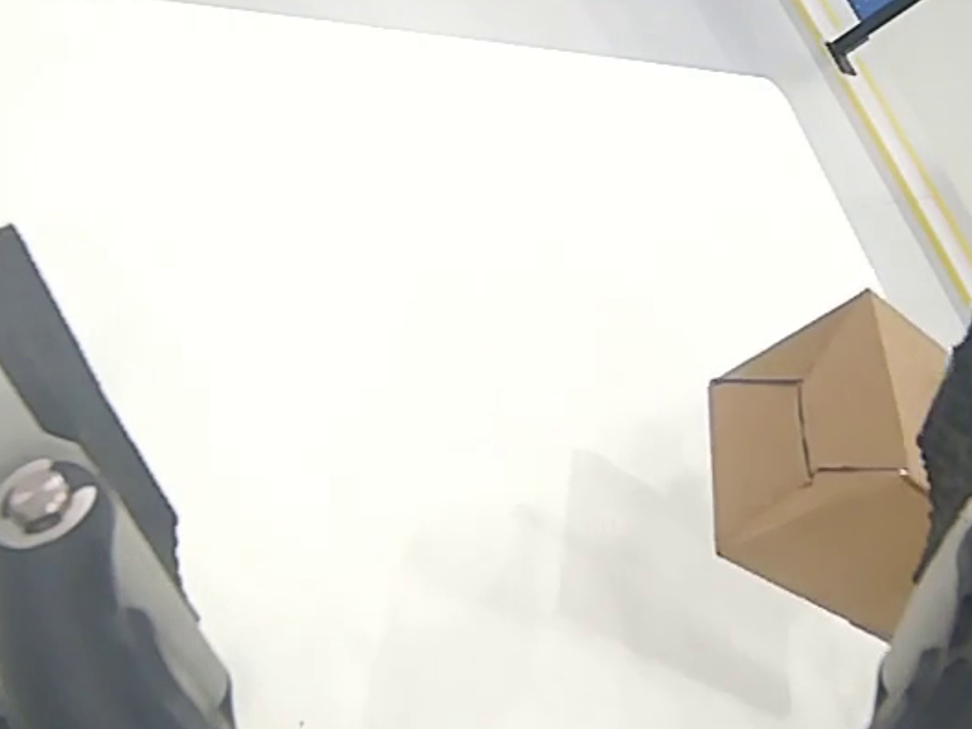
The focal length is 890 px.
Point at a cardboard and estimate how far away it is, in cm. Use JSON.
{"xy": [820, 492], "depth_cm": 30.5}
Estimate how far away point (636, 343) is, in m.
0.512
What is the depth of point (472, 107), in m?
0.499
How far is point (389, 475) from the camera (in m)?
0.348
